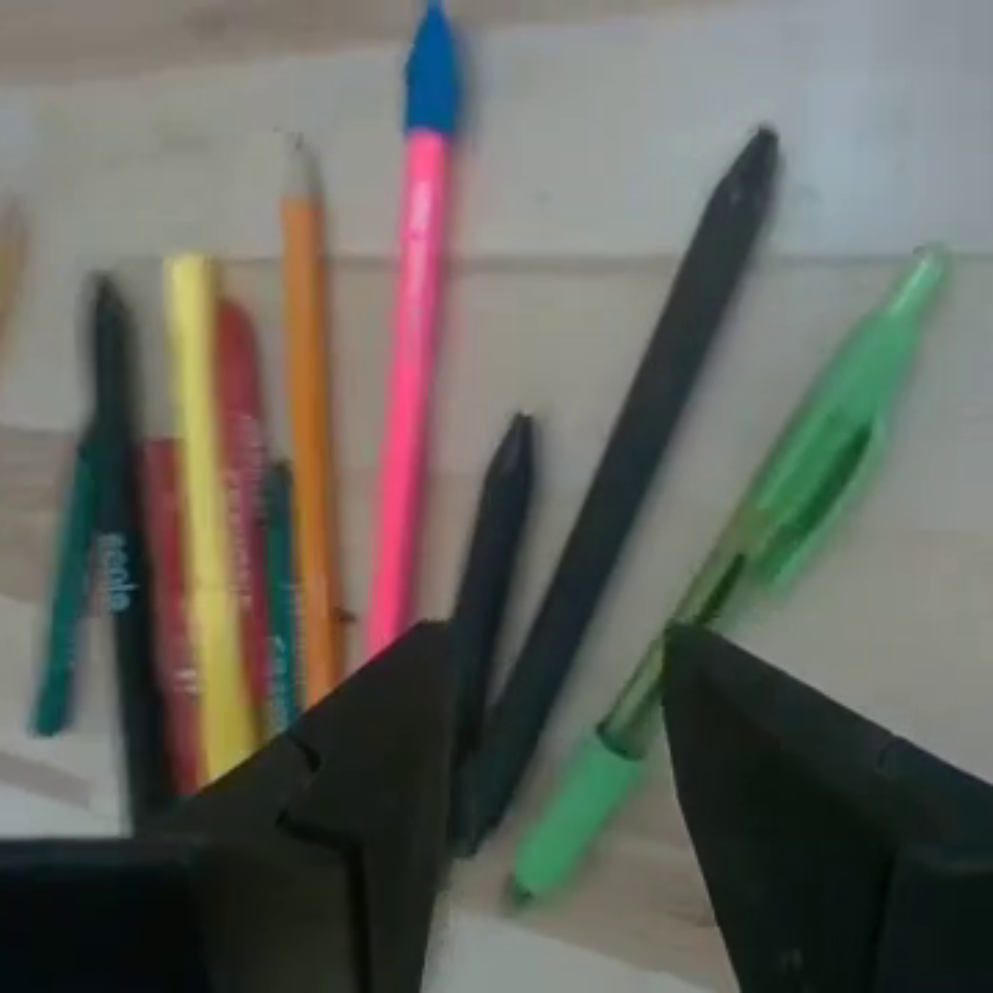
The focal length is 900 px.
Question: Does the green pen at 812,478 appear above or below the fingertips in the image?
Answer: above

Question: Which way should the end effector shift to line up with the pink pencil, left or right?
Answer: left

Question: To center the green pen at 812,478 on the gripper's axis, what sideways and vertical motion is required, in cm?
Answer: right 4.4 centimeters / up 0.8 centimeters

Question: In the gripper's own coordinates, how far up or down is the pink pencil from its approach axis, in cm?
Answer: up 7.3 centimeters

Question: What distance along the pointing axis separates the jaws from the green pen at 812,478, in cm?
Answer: 4.3 centimeters

